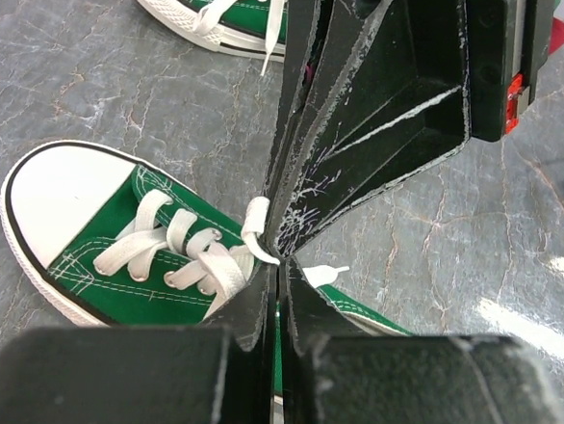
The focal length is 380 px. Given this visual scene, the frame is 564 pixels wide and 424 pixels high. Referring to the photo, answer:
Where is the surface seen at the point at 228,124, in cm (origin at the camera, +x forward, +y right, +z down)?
(29.0, -4.1, -6.7)

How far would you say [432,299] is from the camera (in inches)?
10.82

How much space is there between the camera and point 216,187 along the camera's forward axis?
263 millimetres

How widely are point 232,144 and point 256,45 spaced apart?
9.3cm

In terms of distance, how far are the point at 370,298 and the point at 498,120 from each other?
0.166m

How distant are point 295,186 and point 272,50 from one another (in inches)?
9.30

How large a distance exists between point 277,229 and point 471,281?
233 mm

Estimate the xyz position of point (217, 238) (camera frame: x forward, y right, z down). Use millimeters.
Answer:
(192, -33, 13)

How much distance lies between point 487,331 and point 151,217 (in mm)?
251

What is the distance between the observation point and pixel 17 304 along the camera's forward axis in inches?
7.88

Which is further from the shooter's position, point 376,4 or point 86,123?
point 86,123

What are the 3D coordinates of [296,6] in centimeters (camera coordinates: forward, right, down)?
(11.5, 0.5, -6.3)

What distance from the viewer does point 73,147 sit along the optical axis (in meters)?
0.205

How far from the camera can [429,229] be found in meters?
0.302

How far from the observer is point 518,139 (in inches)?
15.25

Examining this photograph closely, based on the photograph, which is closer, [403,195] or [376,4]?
[376,4]

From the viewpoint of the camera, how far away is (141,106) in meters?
0.275

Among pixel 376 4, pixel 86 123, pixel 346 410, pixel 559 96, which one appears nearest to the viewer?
pixel 346 410

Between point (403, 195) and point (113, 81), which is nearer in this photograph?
point (113, 81)

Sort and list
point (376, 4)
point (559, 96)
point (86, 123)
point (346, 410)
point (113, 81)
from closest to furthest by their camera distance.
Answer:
point (346, 410) → point (376, 4) → point (86, 123) → point (113, 81) → point (559, 96)

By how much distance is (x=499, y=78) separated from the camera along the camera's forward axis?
111 millimetres

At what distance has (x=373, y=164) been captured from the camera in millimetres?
133
